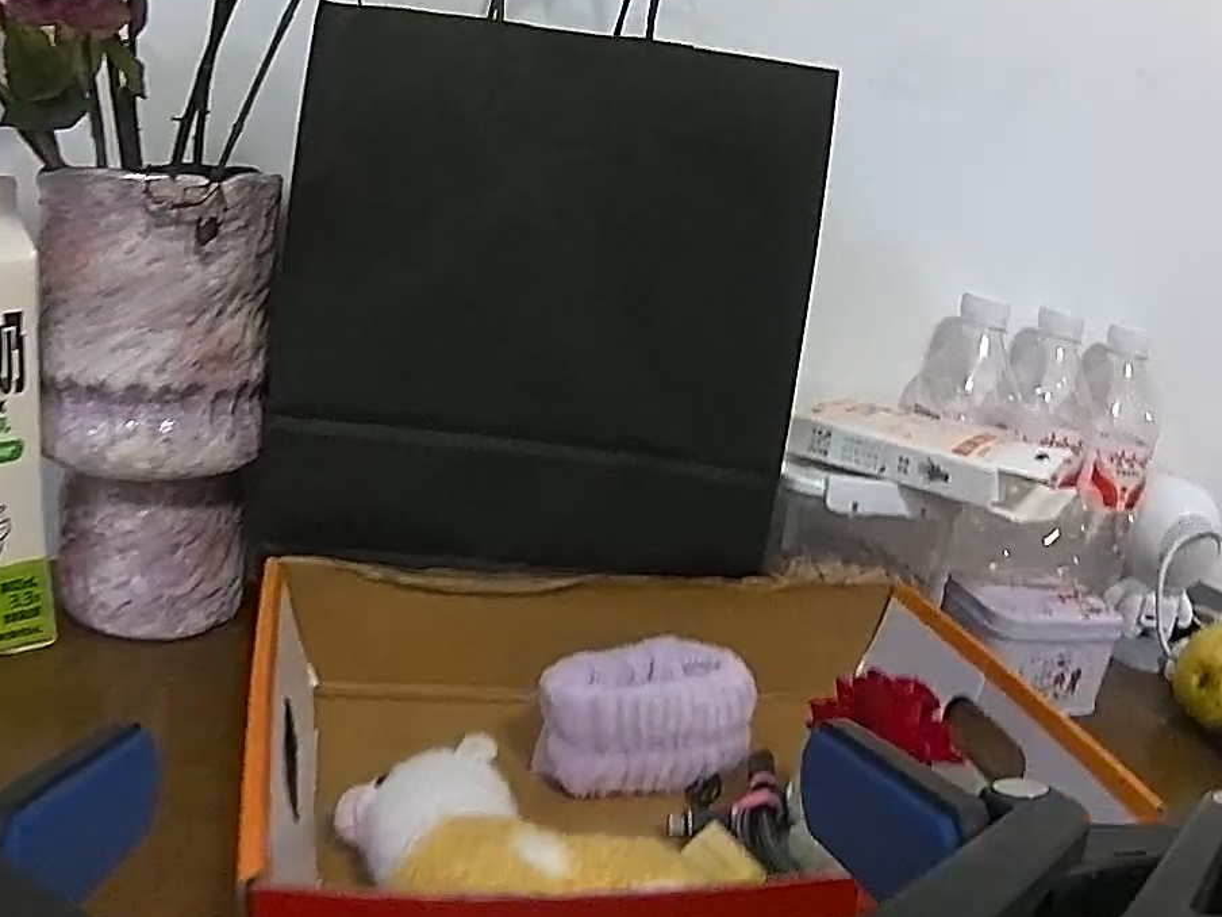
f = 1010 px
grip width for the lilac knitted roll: 6 cm.
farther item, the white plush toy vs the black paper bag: The black paper bag.
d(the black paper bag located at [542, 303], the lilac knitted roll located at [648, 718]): 19 cm.
